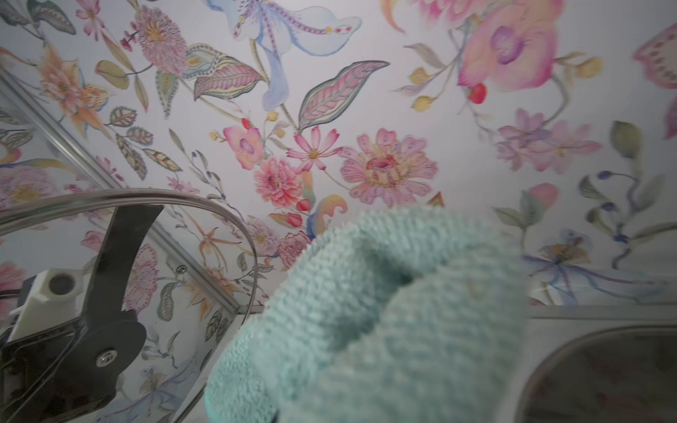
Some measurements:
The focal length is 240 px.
Seen from the camera, of point x=202, y=67 and point x=436, y=75 the further one is point x=202, y=67.
Seen from the camera, of point x=362, y=189 and point x=52, y=260 the further one is point x=52, y=260.
Seen from the camera, of point x=284, y=127 and point x=193, y=344 the further one is point x=193, y=344.
Point x=557, y=72 has a depth from the camera of 24.6 centimeters.
The 3D distance between point x=202, y=67 and point x=193, y=344 comes to 76.2 centimeters.
The vector from point x=52, y=260 to point x=557, y=72 has a length of 99.2 centimeters.
